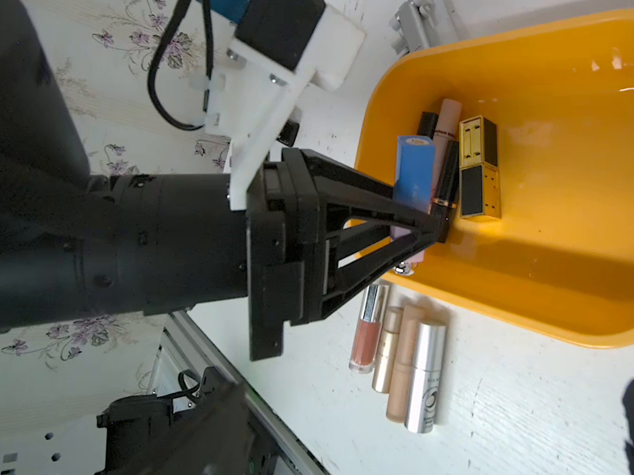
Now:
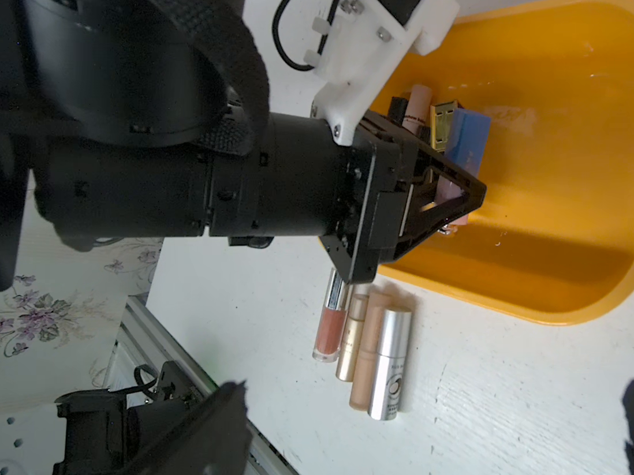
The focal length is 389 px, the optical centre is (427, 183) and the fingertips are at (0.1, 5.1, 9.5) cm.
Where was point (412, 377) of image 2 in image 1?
[448, 391]
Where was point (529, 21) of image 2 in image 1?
[557, 38]
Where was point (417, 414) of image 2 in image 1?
[454, 427]
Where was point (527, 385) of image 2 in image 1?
[565, 403]
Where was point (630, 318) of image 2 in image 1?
out of view
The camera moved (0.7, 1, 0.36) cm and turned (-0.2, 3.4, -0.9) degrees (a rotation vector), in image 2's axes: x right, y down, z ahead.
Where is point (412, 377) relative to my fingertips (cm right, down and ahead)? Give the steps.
Match in image 1: (448, 391)
Lens distortion: small, but non-square pixels can throw off triangulation
Depth ≈ 30.1 cm
Right of the camera ≈ -1.1 cm
Down from the camera ≈ 14.0 cm
Offset = (right, down, depth) − fingertips = (-1.1, 14.0, 30.1) − (0.1, 5.1, 9.5) = (-1.2, 8.9, 20.6) cm
Would closing now pinch that exact spot? no
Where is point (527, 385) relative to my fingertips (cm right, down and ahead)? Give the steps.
Match in image 1: (565, 403)
Lens distortion: small, but non-square pixels can throw off triangulation
Depth ≈ 25.0 cm
Right of the camera ≈ 6.4 cm
Down from the camera ≈ 12.1 cm
Offset = (right, down, depth) − fingertips = (6.4, 12.1, 25.0) − (0.1, 5.1, 9.5) = (6.3, 7.0, 15.5) cm
Would closing now pinch that exact spot? no
